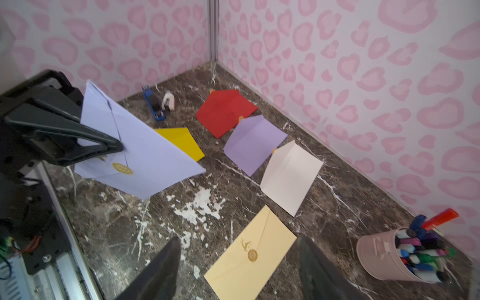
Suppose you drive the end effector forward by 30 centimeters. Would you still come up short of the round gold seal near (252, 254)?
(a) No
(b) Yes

a

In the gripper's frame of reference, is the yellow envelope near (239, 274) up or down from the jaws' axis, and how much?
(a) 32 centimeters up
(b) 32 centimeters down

b

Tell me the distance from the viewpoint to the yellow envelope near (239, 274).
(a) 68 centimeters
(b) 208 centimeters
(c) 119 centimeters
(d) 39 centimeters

d

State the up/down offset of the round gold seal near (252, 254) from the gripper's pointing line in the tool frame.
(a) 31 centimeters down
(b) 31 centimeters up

a

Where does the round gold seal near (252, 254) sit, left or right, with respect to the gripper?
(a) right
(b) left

a

